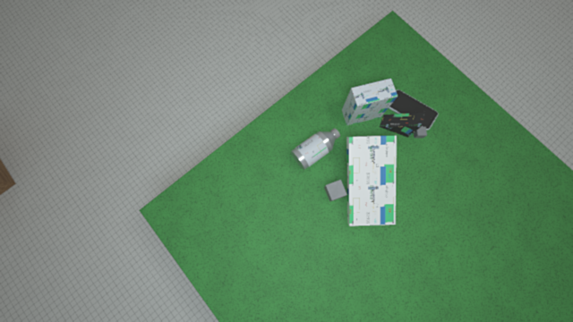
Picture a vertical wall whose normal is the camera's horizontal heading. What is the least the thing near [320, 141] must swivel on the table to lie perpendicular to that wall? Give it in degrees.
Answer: approx. 57°
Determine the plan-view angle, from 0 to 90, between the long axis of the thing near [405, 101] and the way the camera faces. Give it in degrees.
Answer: approx. 52°
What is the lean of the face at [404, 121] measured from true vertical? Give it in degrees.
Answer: approx. 44°
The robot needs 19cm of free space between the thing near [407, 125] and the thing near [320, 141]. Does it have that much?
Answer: no
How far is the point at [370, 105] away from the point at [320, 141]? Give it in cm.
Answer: approx. 16cm
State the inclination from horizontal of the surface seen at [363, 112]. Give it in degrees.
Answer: approx. 90°
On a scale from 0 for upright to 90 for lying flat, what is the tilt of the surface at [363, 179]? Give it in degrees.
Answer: approx. 70°
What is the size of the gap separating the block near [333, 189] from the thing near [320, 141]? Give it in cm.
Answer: approx. 7cm
